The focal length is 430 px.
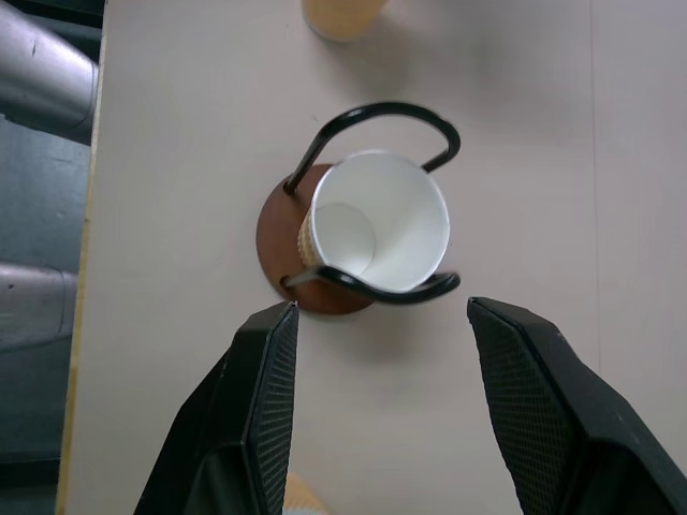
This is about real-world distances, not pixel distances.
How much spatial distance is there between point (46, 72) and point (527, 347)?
0.469m

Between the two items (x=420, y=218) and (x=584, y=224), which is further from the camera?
(x=584, y=224)

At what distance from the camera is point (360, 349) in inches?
11.84

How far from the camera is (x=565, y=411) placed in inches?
2.46

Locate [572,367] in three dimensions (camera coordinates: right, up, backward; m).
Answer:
(0.039, -0.019, -0.069)

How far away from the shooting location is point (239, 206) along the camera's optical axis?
0.929ft

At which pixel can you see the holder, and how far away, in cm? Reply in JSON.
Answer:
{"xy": [280, 237], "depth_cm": 28.6}

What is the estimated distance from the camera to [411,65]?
1.089 ft

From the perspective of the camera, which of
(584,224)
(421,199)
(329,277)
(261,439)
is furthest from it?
(584,224)

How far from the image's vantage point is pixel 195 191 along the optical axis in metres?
0.275

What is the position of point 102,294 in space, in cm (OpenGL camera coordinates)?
(-14.2, -2.4, -25.4)

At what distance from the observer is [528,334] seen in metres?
0.076

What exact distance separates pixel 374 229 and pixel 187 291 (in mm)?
135

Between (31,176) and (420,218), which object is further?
(31,176)

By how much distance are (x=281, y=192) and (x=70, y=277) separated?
294mm

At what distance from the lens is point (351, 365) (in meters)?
0.298

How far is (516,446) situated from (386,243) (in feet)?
0.699

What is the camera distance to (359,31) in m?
0.308
